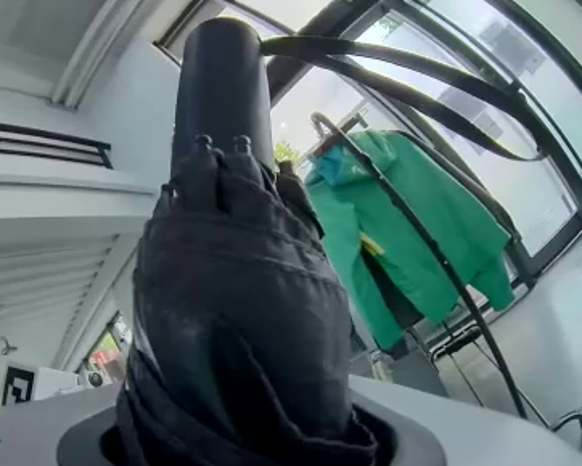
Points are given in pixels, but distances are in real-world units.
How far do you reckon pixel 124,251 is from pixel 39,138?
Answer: The distance is about 1.44 meters.
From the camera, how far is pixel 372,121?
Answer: Approximately 1.85 meters.
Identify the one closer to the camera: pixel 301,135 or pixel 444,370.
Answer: Pixel 444,370 is nearer the lens.
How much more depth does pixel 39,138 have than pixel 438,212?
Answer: Pixel 39,138 sits 0.77 meters further back.
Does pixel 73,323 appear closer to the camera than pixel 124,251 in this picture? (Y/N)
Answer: N
